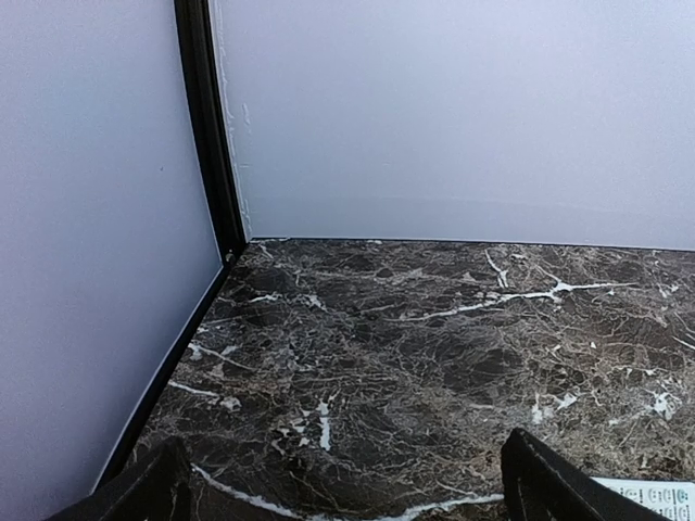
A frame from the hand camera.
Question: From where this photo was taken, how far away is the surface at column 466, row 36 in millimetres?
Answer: 333mm or so.

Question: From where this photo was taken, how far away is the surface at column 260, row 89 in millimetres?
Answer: 396mm or so.

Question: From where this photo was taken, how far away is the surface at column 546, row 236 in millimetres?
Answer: 435mm or so.

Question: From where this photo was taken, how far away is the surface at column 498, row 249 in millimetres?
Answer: 405mm or so.

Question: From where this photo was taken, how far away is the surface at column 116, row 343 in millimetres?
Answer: 271mm or so.

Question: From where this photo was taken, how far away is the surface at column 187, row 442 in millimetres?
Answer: 222mm or so.

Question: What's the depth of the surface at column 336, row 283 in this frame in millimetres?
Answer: Approximately 371mm.

